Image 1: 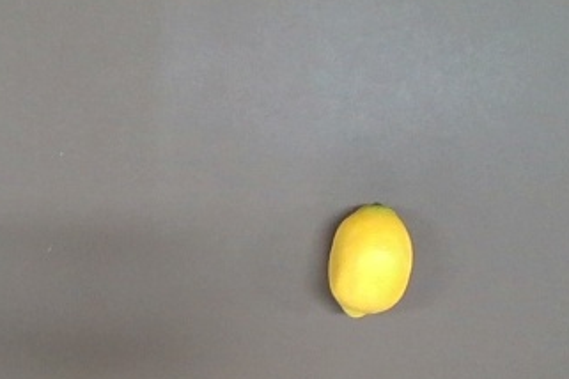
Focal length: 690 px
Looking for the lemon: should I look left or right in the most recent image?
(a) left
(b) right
b
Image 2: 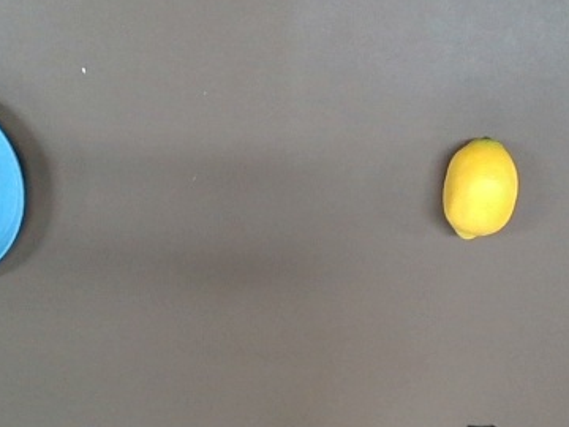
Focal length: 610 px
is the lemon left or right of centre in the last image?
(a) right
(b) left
a
